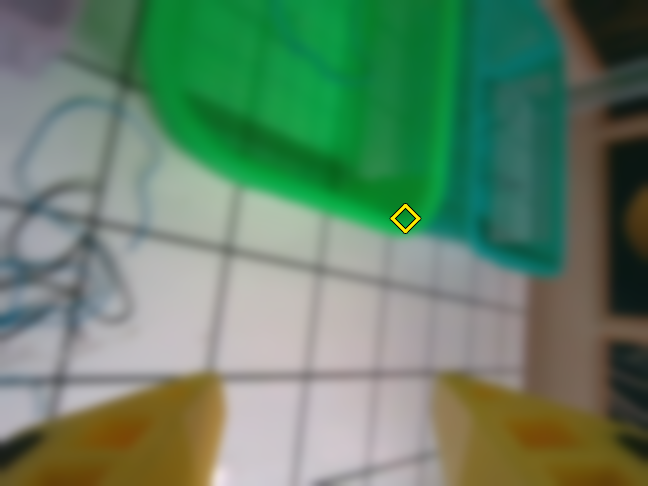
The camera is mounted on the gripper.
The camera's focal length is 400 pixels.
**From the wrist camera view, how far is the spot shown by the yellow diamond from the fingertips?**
about 24.7 cm

